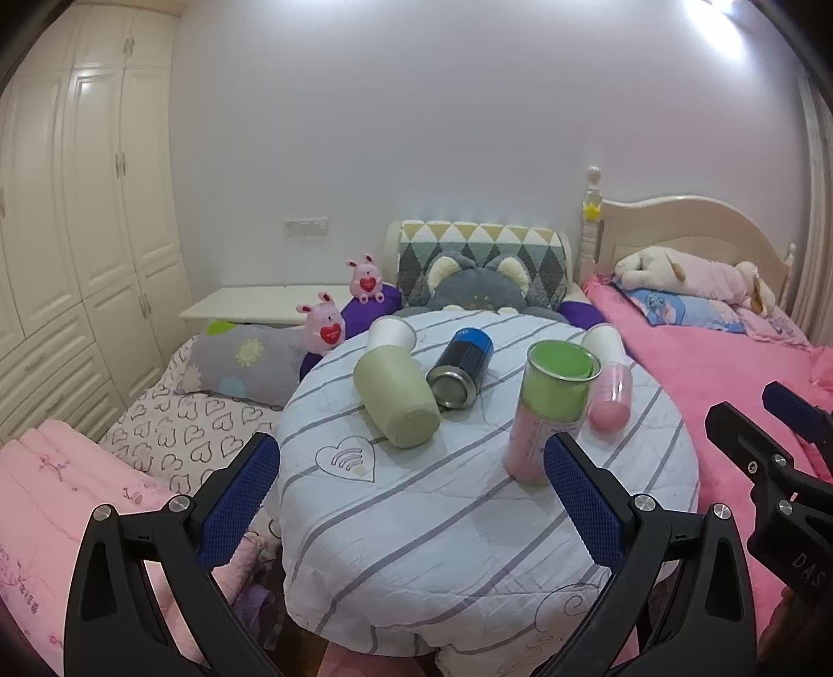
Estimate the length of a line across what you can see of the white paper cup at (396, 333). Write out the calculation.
True size ≈ 6.9 cm
Edge pixels: (368, 332), (416, 335)
Size in the image = √((416 − 368)² + (335 − 332)²) = 48 px
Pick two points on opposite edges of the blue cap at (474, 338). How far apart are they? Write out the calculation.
True size ≈ 5.3 cm
Edge pixels: (457, 332), (493, 346)
Size in the image = √((493 − 457)² + (346 − 332)²) = 39 px
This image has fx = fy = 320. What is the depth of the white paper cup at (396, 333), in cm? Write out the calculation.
Distance = focal length × true size ÷ size in the image = 320 × 6.9 ÷ 48 = 46.0 cm
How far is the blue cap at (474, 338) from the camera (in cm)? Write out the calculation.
Distance = focal length × true size ÷ size in the image = 320 × 5.3 ÷ 39 = 43.5 cm
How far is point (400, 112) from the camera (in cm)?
109.8
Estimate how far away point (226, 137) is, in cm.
122.4
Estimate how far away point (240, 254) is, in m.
1.553
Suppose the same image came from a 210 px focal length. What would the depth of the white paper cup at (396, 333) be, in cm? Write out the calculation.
Distance = focal length × true size ÷ size in the image = 210 × 6.9 ÷ 48 = 30.2 cm
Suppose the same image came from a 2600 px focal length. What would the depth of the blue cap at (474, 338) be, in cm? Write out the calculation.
Distance = focal length × true size ÷ size in the image = 2600 × 5.3 ÷ 39 = 353.3 cm
